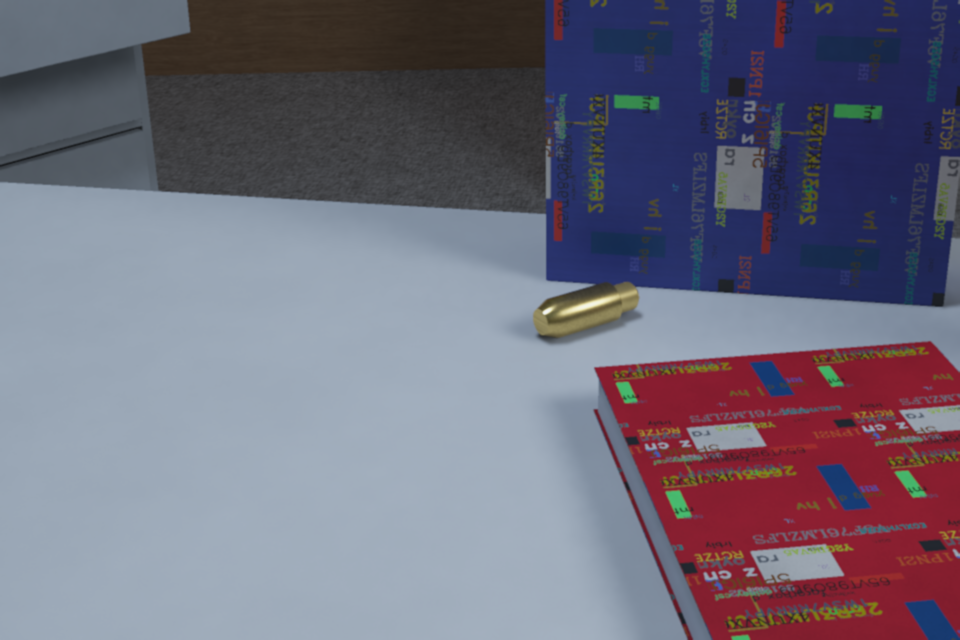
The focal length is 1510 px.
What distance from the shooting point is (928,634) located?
0.46 meters

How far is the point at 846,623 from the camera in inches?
18.48

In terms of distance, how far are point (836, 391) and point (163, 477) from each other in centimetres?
27.1

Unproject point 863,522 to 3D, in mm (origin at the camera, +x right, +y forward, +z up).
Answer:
(132, 521, -70)

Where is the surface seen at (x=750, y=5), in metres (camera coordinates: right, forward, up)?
(0.123, 0.684, 0.143)

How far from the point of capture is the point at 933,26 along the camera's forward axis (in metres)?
0.67

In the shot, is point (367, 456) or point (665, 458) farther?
point (367, 456)

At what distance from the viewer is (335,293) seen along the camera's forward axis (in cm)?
75.6

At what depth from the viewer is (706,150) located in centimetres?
71.7

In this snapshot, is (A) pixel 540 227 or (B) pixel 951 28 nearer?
(B) pixel 951 28

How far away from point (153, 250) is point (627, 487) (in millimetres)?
343

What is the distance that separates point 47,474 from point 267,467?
0.288ft

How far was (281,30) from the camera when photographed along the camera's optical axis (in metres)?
3.46

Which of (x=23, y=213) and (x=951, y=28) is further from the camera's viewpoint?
(x=23, y=213)

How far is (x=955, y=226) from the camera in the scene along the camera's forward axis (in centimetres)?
256.0

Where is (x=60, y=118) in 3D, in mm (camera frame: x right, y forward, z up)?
(-499, 1793, 239)

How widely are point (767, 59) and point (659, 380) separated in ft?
0.57

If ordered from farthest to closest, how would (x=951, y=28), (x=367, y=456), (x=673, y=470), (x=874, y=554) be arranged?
(x=951, y=28) > (x=367, y=456) > (x=673, y=470) > (x=874, y=554)

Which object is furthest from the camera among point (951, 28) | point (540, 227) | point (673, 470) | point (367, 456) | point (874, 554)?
point (540, 227)

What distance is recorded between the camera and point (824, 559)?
0.50m

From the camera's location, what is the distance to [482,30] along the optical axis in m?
3.46

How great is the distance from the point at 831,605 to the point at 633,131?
1.001 ft

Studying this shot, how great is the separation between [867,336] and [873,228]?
0.05 metres
